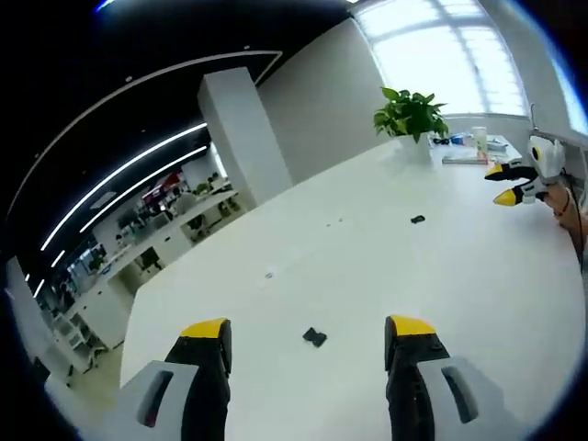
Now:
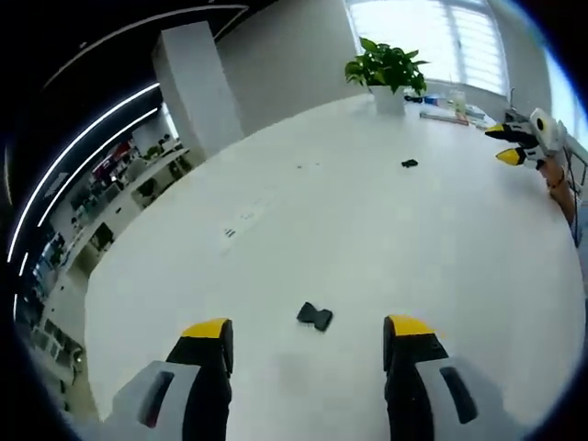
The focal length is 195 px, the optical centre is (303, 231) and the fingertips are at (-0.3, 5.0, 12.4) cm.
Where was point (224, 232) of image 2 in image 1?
[264, 275]
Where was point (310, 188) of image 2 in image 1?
[333, 242]
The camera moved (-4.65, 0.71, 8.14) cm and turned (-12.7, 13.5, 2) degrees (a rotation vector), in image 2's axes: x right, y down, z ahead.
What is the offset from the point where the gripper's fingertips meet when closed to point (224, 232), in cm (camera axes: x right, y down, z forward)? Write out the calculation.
Same point in image 1: (264, 275)
Lens distortion: too large to triangulate
Depth: about 29.3 cm
Right of the camera: about -12.6 cm
Down from the camera: about 0.2 cm
Offset = (right, down, depth) - fingertips = (-12.6, 0.2, 29.3) - (-0.3, 5.0, 12.4) = (-12.3, -4.8, 16.9) cm
Between the fingers? no
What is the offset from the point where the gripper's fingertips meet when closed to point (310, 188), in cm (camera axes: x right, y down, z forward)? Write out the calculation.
Same point in image 1: (333, 242)
Lens distortion: small
Without the rotation = (333, 242) rotated by (12.7, -13.5, -2) degrees = (286, 198)
Disparity in x = 286 - 310 = -24 px
Pixels from centre = 286 - 303 = -17 px
Depth = (focal length * move right - pixels from centre * move ahead) / disparity = (195 * (-4.65) - (-17) * 8.14) / (-24) = (-906.75 - (-138.38)) / (-24) = -768.37 / (-24) = 32.0 cm
Right of the camera = (x - centre x) * depth / focal length = (310 - 303) * 32.0 / 195 = 1.1 cm
Down from the camera = (y - centre y) * depth / focal length = (188 - 231) * 32.0 / 195 = -7.1 cm
Offset = (right, down, depth) - fingertips = (1.1, -7.1, 32.0) - (-0.3, 5.0, 12.4) = (1.4, -12.1, 19.6) cm
Between the fingers? no
